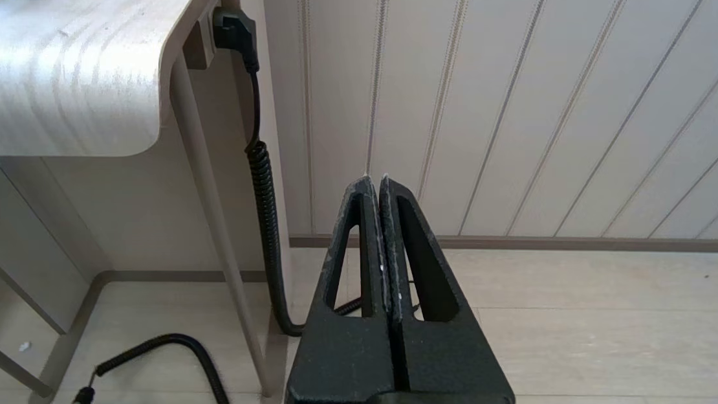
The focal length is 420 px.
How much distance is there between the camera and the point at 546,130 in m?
0.84

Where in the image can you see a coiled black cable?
(264, 197)

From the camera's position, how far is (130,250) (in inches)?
38.19

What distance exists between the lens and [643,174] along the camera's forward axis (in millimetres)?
943

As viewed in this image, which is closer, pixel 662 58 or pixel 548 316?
pixel 662 58

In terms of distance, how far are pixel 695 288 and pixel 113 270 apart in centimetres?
144.4

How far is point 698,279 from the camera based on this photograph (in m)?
1.04

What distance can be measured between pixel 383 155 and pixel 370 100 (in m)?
0.14

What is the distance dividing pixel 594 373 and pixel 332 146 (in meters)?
0.73

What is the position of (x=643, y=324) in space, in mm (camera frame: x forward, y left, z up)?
(969, -652, -279)

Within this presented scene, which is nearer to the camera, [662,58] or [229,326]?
[662,58]

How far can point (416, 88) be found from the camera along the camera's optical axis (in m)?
0.76

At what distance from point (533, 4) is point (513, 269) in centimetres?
63.4

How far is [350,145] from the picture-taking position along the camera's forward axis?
861mm

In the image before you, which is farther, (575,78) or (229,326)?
(229,326)

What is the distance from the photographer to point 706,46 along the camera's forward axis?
0.71 m

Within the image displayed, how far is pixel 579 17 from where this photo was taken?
26.42 inches

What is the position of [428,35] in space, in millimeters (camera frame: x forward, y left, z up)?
(687, -114, 272)
